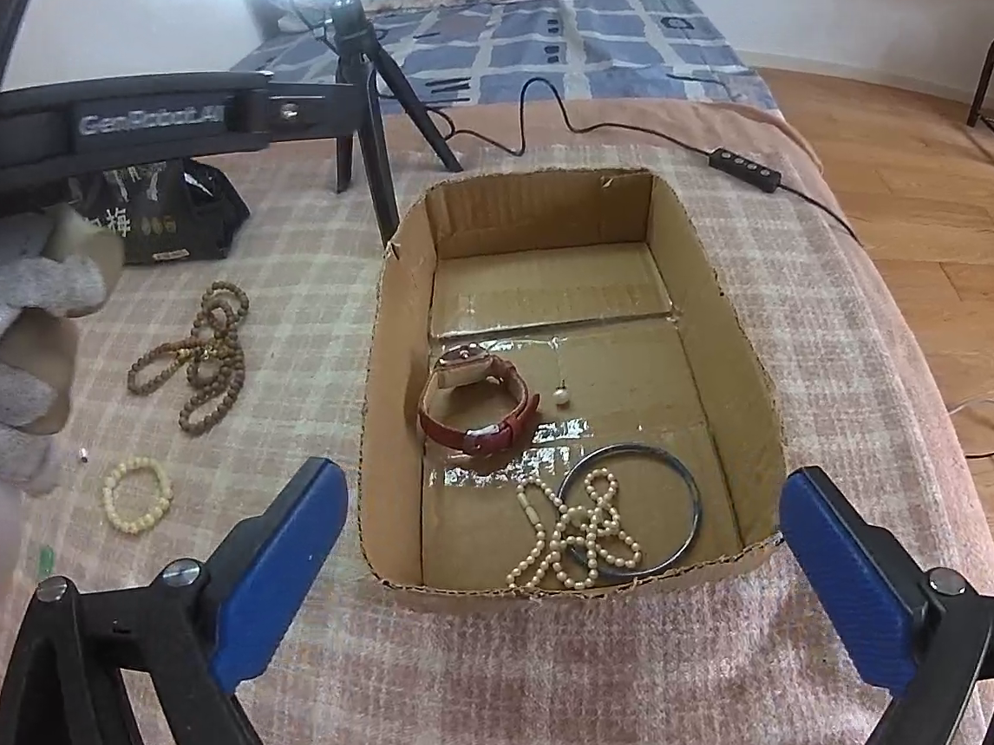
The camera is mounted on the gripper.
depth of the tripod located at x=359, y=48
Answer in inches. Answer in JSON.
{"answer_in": 13.3}
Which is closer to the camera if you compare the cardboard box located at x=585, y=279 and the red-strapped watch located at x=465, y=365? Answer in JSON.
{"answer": "red-strapped watch"}
